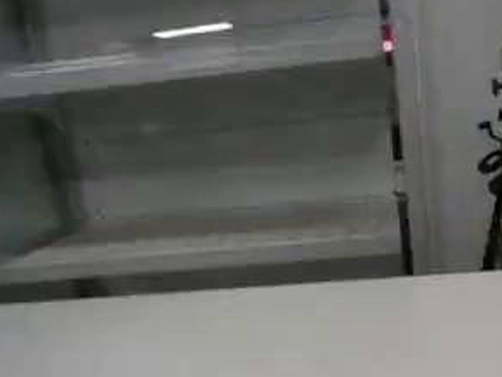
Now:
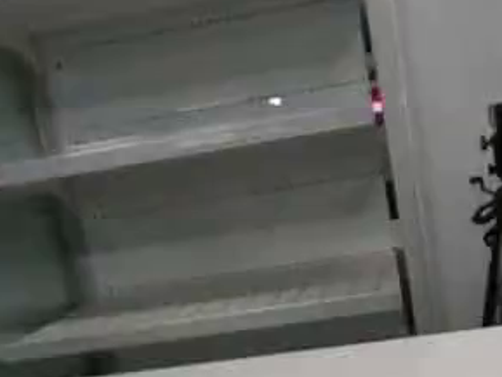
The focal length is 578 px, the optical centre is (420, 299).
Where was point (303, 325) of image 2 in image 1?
[298, 266]
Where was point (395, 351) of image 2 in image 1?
[390, 292]
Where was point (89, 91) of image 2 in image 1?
[84, 5]
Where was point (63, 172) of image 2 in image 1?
[53, 88]
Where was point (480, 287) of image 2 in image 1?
[481, 236]
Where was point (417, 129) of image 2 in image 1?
[427, 69]
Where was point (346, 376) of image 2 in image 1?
[339, 314]
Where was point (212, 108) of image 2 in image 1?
[213, 32]
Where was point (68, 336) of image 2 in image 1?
[58, 261]
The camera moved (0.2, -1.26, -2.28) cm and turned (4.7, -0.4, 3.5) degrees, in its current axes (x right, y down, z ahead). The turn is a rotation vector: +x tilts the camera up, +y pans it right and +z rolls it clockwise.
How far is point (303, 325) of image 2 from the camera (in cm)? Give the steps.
In image 1: (298, 266)
Lens distortion: small
Without the rotation = (298, 266) rotated by (-4.7, 0.4, -3.5) degrees = (302, 321)
Parallax in y = 321 − 325 = -4 px, too small to triangulate
Depth ≈ 151.5 cm
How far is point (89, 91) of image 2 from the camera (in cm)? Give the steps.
In image 1: (84, 5)
Lens distortion: too large to triangulate
Depth ≈ 147.2 cm
